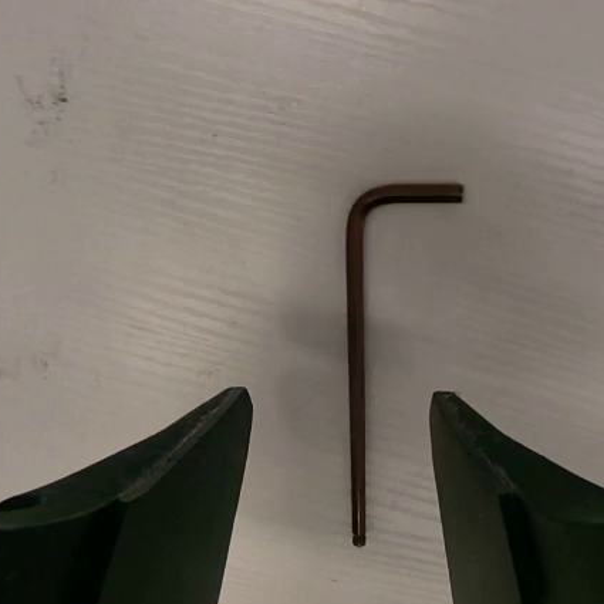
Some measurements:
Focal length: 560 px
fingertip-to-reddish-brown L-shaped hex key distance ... 6 centimeters
